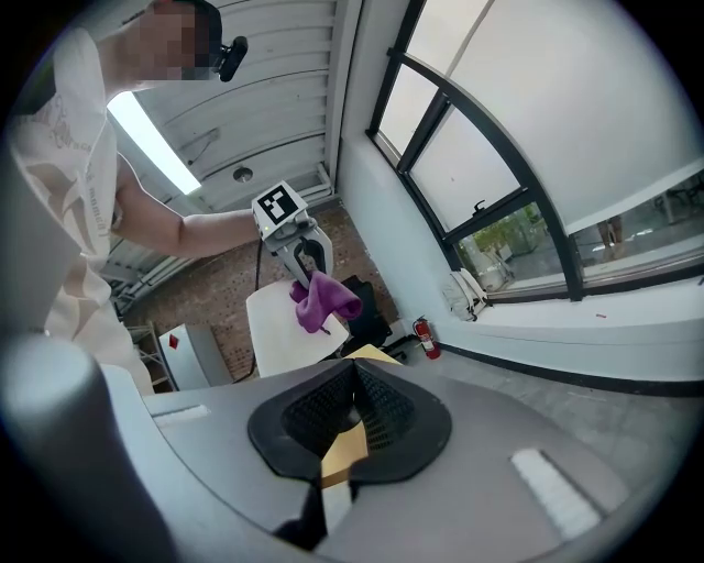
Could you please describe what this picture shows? A fisheye view from a gripper shows a person in a white top using another hand-held gripper with a black-and-white marker to hold a purple cloth, in a room with large windows and a brick wall.
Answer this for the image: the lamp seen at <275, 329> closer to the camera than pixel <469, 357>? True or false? True
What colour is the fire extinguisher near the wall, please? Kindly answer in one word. Red
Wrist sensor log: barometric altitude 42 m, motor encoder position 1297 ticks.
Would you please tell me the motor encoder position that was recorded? 1297 ticks
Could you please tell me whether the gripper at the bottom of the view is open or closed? It looks closed.
